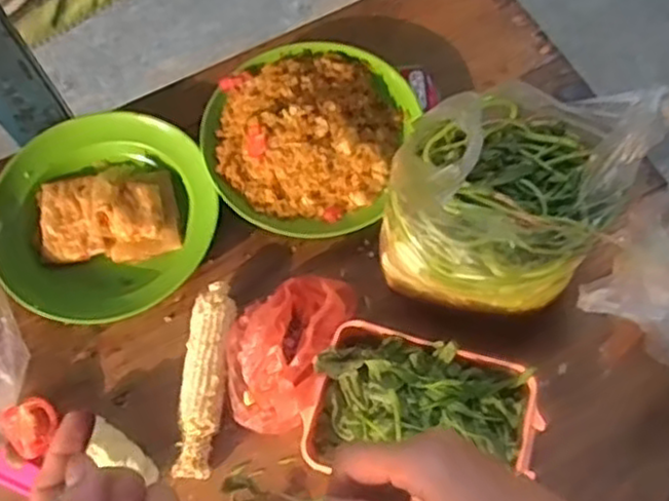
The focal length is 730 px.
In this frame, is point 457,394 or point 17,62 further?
point 17,62

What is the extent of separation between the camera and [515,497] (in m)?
0.34

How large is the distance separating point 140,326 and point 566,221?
393 millimetres

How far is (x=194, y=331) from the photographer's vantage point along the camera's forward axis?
2.118 ft

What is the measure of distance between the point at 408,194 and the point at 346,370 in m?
0.15

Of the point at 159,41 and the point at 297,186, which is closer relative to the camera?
the point at 297,186

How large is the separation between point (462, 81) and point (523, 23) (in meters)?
0.10

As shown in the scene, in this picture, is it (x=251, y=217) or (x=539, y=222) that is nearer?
(x=539, y=222)

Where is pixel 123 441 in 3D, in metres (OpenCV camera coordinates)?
(-0.181, 0.165, 0.627)

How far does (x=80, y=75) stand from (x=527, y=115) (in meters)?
1.67

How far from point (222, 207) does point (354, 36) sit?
0.942 feet

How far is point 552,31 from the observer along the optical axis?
231.3 cm

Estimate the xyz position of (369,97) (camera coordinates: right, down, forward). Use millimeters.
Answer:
(36, -159, 761)

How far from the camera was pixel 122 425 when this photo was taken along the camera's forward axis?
64.7 cm

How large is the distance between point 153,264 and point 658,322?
1.455 ft

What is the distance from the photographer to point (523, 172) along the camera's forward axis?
23.11 inches

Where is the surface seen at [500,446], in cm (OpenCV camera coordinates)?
(13.0, 15.3, 57.3)

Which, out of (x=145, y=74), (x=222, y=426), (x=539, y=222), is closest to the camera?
(x=539, y=222)

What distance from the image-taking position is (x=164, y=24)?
81.09 inches

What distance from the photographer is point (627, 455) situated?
2.068 ft

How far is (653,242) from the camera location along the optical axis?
25.77 inches

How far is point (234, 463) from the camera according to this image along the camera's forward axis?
2.076 ft

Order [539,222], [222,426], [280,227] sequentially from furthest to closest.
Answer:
[280,227]
[222,426]
[539,222]
